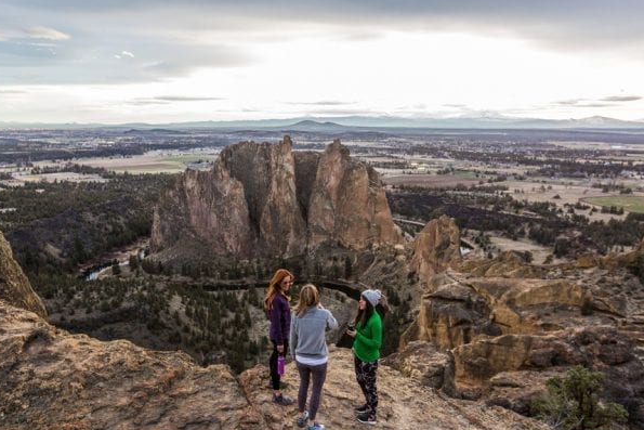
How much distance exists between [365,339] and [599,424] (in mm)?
7485

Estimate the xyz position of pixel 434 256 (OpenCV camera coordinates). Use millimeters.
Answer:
(14517, 5384, 62505)

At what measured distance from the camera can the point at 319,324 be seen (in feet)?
30.8

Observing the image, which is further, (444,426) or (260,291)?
(260,291)

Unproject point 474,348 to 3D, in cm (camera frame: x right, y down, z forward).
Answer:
(639, 561, 2026)

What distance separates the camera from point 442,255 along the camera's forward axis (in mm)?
61659

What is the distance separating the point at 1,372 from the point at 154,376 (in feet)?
9.77

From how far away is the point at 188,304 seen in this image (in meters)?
56.5

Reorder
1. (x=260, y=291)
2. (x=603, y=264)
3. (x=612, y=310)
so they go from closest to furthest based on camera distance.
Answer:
1. (x=612, y=310)
2. (x=603, y=264)
3. (x=260, y=291)

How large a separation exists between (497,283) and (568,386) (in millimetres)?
15515

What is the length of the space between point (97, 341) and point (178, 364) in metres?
2.27

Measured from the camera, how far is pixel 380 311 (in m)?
10.1

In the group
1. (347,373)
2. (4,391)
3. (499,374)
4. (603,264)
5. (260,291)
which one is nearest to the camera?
(4,391)

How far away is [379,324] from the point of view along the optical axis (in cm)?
980

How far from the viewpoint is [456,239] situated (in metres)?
62.7

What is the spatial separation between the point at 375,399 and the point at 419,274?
5648 cm

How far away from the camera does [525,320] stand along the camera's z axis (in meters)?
23.7

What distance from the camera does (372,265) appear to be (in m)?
75.5

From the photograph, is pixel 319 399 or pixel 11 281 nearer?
pixel 319 399

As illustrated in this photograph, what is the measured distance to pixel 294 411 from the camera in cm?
1023

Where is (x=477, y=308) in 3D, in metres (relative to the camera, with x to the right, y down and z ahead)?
(8.84, 5.32, 27.48)

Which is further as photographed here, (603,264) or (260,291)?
(260,291)

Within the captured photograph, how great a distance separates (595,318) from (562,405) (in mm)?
13262
